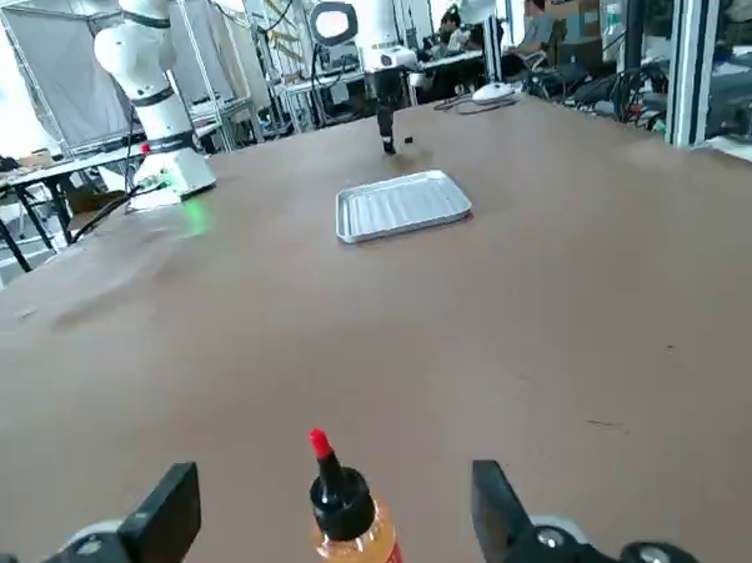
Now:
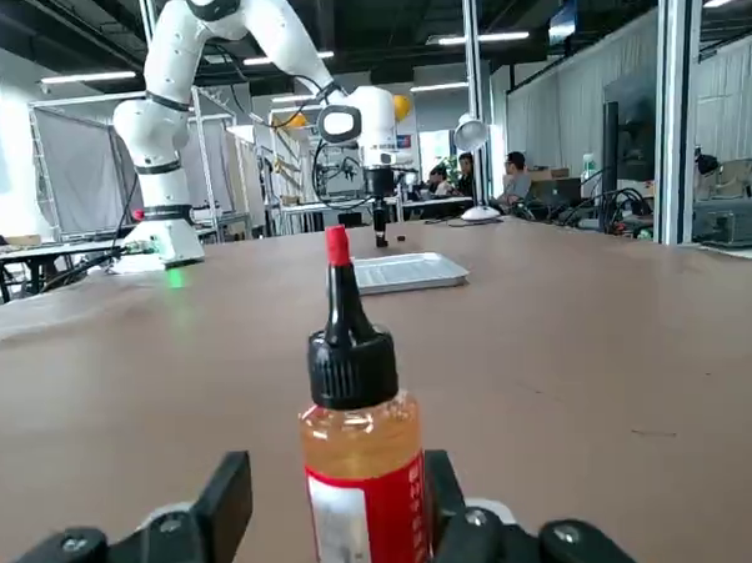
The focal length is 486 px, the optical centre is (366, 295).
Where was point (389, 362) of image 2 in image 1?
[365, 507]
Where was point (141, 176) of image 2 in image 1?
[138, 108]
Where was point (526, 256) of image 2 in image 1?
[533, 167]
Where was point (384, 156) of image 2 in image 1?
[384, 58]
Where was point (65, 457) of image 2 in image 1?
[147, 459]
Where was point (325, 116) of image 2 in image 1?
[317, 16]
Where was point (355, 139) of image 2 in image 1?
[352, 39]
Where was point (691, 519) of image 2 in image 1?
[611, 515]
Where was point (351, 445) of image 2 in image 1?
[345, 560]
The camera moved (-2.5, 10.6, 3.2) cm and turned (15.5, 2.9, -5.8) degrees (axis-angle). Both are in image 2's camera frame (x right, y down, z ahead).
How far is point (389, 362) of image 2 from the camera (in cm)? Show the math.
Same point in image 1: (365, 507)
Lens distortion: small
With the camera's turn undone = (365, 507) rotated by (-15.5, -2.9, 5.8) degrees = (305, 687)
Parallax in y = 687 - 362 = 325 px
Pixels from centre = 687 - 295 = 392 px
Depth = (focal length * move down - pixels from centre * move ahead) / parallax = (486 * 10.6 - 392 * 3.2) / 325 = (5151.6 - 1254.4) / 325 = 3897.2 / 325 = 12.0 cm
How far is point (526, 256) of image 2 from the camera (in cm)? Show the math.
Same point in image 1: (533, 167)
Lens distortion: small
With the camera's turn undone = (533, 167) rotated by (-15.5, -2.9, 5.8) degrees = (507, 317)
Parallax in y = 317 - 256 = 61 px
Pixels from centre = 317 - 295 = 22 px
Depth = (focal length * move down - pixels from centre * move ahead) / parallax = (486 * 10.6 - 22 * 3.2) / 61 = (5151.6 - 70.4) / 61 = 5081.2 / 61 = 83.3 cm
